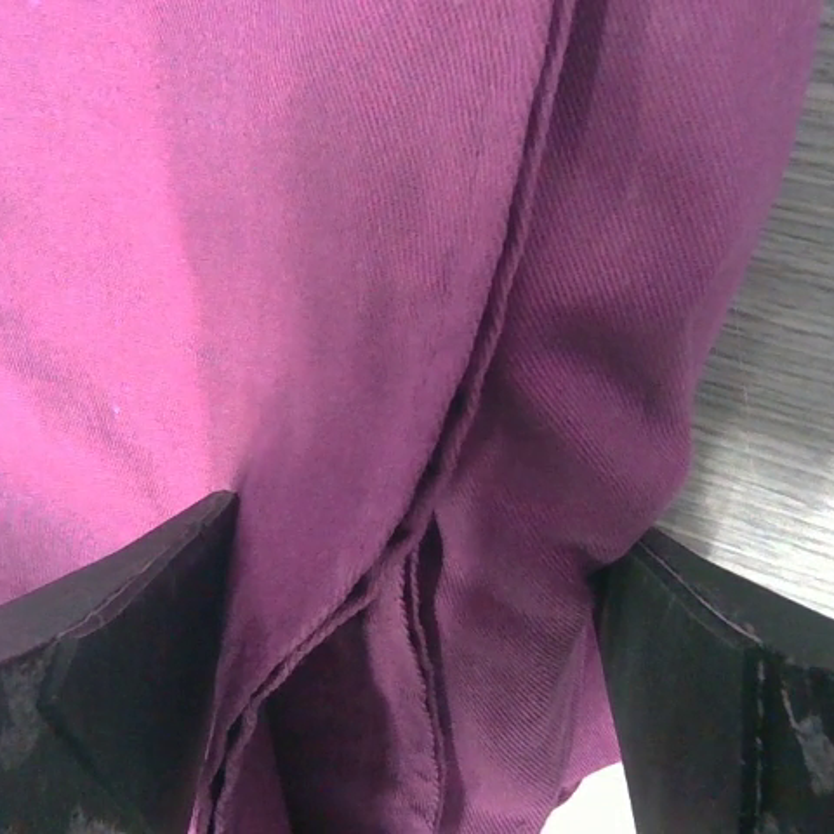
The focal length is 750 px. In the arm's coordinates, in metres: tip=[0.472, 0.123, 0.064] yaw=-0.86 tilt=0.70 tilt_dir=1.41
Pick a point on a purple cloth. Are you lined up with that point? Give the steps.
Purple cloth: pixel (145, 252)
Where the gripper would land if it went straight down: (410, 517)
Error right in the image ≈ -0.055 m
Error up in the image ≈ 0.049 m
Image right, in the arm's axes = (cos(yaw), sin(yaw)) = (cos(-0.86), sin(-0.86)) = (0.652, -0.758)
Image up, in the arm's axes = (-sin(yaw), cos(yaw)) = (0.758, 0.652)
Move = error right × image right + error up × image up = -0.055 × (0.652, -0.758) + 0.049 × (0.758, 0.652) = (0.001, 0.074) m
Target = tip + move = (0.472, 0.123) + (0.001, 0.074) = (0.473, 0.197) m
Length of the move = √(0.001² + 0.074²) = 0.074 m
Lined up (within 0.02 m)? 0.074 ≥ 0.02, so no
